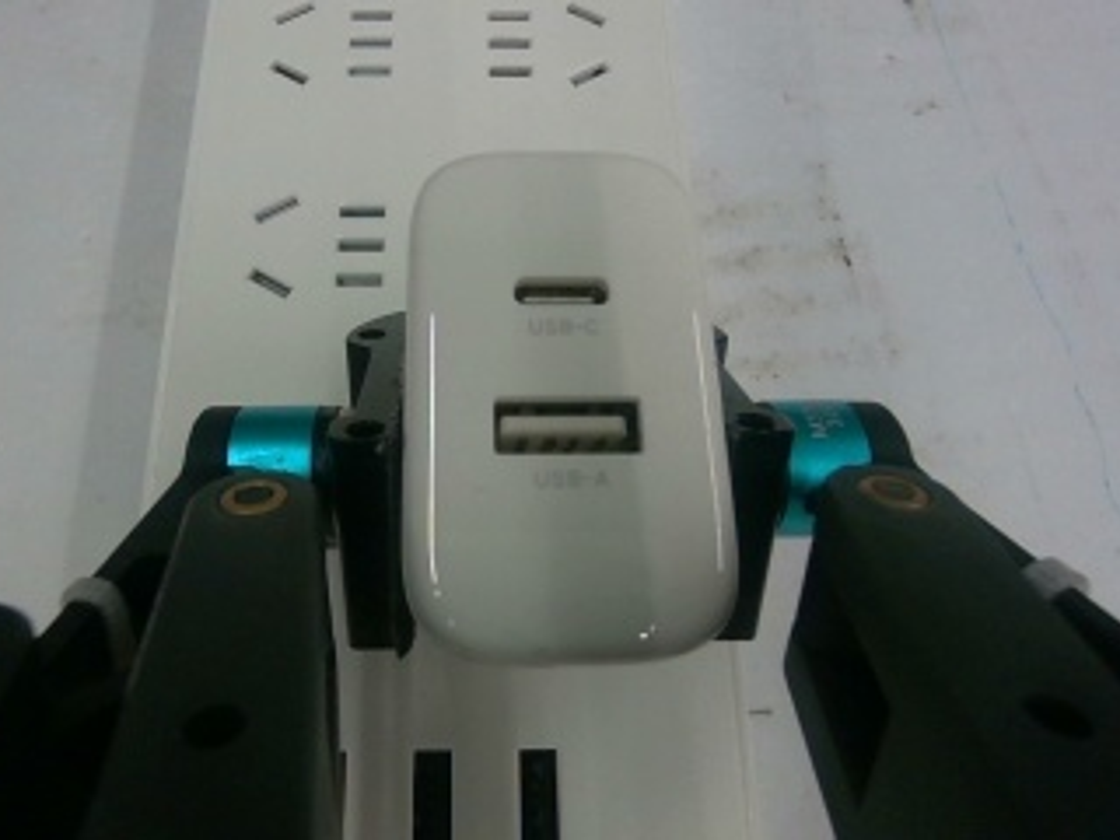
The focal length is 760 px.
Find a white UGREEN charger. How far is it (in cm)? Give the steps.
Pixel: (568, 533)
Opposite edges: (407, 407), (719, 407)
Size in pixels = 719 − 407 = 312 px
Real size ≈ 3.2 cm
Distance = focal length × real size / size in pixels = 760 × 3.2 / 312 = 7.8 cm
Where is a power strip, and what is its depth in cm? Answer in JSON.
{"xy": [358, 92], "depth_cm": 13.4}
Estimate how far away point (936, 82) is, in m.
0.174
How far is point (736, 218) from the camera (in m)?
0.162
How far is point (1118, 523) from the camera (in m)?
0.142
